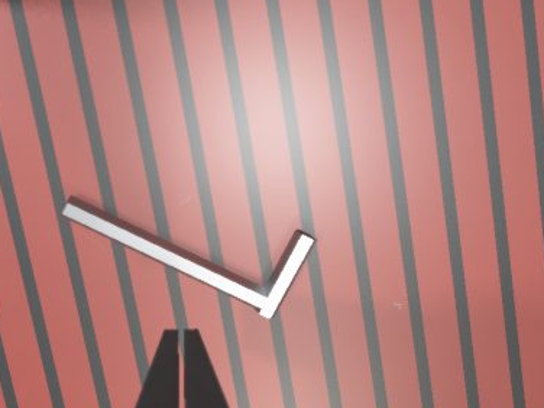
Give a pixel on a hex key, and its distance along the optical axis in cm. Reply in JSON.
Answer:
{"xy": [196, 264], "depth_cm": 18.3}

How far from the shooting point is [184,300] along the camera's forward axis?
0.623 ft

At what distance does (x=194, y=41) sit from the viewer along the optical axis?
0.576 feet

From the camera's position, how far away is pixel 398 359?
19.9cm

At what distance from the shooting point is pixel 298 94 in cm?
18.1

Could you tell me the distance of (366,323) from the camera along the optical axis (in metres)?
0.20

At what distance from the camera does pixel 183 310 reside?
19.1cm

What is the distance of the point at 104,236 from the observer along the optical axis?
0.18 m

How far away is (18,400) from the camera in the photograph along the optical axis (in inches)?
7.55
